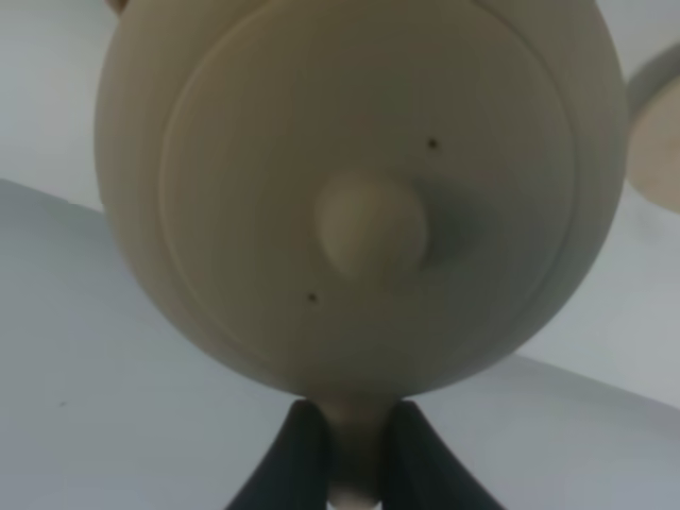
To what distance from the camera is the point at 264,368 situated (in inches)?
4.13

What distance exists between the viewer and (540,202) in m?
0.095

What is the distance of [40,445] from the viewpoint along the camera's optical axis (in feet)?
1.310

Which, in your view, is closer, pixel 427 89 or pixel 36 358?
pixel 427 89

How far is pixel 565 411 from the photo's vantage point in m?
0.494

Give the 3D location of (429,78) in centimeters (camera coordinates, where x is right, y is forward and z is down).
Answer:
(1.1, 8.6, -2.4)

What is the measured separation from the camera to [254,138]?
0.089 meters

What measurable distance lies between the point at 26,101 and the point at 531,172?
0.857 feet

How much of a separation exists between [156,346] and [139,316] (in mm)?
23

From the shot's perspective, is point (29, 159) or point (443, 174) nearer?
point (443, 174)

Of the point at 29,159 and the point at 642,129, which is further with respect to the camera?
the point at 29,159

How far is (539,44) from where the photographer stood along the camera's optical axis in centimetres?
8.7

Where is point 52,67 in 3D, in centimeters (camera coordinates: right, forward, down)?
(-11.6, 25.8, -7.6)

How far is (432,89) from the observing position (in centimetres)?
8.6

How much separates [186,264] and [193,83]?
27 millimetres

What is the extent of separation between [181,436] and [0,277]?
0.146 meters

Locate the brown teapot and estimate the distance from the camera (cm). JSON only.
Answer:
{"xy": [355, 182], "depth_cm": 9.0}

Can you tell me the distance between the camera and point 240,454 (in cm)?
42.8
